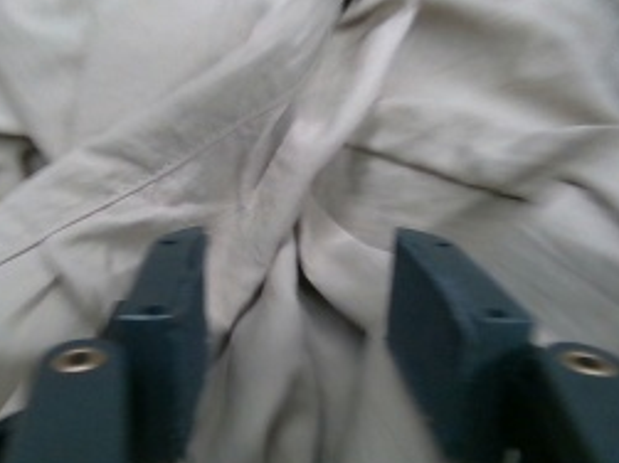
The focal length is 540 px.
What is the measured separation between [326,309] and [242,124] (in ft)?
0.210

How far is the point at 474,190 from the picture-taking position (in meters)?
0.171

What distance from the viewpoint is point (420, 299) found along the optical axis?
92 millimetres

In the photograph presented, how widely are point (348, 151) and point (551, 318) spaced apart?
0.244 feet

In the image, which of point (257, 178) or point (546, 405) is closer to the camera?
point (546, 405)

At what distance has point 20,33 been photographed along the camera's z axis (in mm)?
170

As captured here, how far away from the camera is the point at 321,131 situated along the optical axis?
6.72 inches

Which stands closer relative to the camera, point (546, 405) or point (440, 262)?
point (546, 405)

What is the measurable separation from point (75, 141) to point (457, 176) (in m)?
0.118

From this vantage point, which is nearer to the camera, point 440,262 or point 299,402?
point 440,262

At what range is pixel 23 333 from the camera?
12.2 cm

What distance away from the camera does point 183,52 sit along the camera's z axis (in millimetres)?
176

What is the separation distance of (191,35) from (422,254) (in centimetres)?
12.5

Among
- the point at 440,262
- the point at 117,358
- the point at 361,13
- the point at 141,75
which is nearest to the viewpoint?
the point at 117,358

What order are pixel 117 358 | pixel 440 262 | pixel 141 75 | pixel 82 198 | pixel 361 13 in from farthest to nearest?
pixel 361 13
pixel 141 75
pixel 82 198
pixel 440 262
pixel 117 358

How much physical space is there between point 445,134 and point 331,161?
0.122 feet

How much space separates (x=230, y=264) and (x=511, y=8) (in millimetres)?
143

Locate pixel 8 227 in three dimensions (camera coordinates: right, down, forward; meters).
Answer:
(-0.083, -0.001, 0.139)

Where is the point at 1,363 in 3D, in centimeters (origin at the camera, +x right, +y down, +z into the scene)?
(-7.2, 3.1, 11.6)

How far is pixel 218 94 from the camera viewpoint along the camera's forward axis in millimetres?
165

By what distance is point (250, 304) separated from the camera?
0.469 feet

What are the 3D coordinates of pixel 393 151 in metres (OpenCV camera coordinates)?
(0.025, -0.025, 0.172)

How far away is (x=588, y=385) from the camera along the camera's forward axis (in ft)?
0.224
